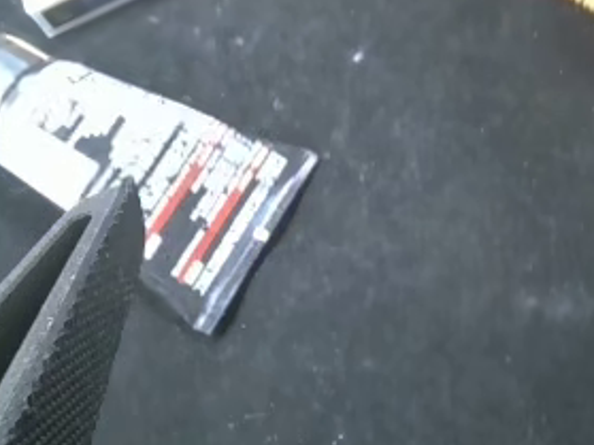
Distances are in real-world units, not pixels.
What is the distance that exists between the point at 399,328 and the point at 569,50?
12.4 cm

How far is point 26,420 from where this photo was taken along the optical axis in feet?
0.271

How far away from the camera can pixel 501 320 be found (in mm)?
220

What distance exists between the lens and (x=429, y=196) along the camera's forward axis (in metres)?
0.245

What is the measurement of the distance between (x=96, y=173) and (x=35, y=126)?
27 mm

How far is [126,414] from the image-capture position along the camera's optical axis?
240 millimetres

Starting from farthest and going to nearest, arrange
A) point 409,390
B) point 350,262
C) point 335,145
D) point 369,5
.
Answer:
1. point 369,5
2. point 335,145
3. point 350,262
4. point 409,390

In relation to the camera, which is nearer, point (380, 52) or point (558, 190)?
point (558, 190)

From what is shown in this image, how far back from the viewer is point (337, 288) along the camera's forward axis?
0.239m

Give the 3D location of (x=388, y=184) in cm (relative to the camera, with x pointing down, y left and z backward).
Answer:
(-1.4, -3.4, -25.1)

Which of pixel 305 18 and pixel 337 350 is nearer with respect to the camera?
pixel 337 350

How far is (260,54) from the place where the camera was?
0.289 m

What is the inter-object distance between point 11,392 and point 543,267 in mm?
182

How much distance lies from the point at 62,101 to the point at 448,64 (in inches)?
5.63

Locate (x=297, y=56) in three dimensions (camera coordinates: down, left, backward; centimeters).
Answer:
(-6.7, -0.1, -28.4)

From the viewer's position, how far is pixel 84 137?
0.826ft

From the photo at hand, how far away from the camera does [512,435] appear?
0.673ft

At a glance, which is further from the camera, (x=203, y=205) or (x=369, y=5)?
(x=369, y=5)

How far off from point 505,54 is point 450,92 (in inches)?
1.04

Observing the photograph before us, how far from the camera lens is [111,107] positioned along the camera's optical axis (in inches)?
10.03

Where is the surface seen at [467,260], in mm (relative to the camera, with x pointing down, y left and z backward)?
(13, -58, -232)

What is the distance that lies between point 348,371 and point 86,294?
13.8 centimetres

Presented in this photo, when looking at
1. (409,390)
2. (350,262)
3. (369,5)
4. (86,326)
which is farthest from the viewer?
(369,5)
